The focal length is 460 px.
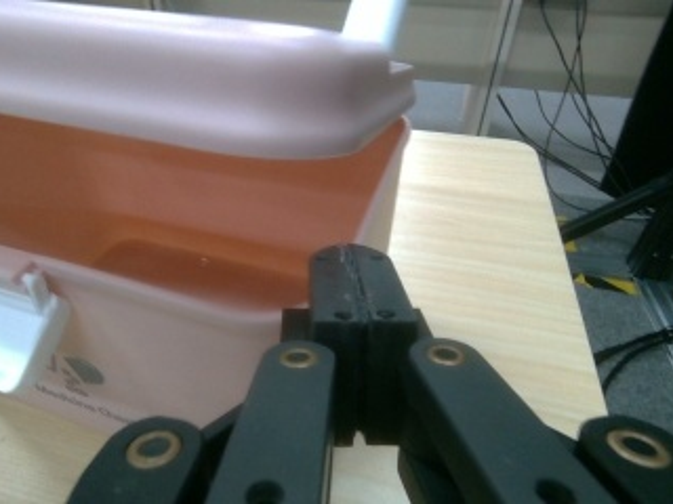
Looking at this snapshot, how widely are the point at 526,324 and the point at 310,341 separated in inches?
9.83

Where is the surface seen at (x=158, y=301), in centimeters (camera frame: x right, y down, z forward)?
(-5.2, 1.4, 12.9)

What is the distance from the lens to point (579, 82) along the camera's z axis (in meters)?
1.42

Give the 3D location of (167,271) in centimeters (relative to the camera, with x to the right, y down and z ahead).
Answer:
(-12.0, 1.4, 31.6)

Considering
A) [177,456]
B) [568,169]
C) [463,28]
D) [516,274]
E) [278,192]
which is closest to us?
[177,456]

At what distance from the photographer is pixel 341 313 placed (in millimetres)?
83

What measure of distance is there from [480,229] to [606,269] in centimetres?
109.8

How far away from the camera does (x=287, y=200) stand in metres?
0.29

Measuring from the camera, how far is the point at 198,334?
0.442 feet

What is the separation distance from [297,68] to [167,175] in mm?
237

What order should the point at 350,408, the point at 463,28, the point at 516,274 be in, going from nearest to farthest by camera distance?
the point at 350,408 < the point at 516,274 < the point at 463,28

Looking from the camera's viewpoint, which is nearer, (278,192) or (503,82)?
(278,192)

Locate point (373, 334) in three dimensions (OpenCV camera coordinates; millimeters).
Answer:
(6, 14, 78)

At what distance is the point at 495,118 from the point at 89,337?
2048mm

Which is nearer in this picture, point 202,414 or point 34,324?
point 34,324

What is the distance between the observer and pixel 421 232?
36.9 centimetres

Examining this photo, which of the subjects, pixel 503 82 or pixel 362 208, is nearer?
pixel 362 208

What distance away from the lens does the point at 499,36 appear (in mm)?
1435

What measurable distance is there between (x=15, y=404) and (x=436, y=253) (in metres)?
0.29

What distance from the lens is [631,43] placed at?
1.34m

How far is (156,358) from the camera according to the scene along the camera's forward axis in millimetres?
152

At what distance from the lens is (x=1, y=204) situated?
0.800ft

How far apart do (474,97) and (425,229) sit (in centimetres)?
138.6
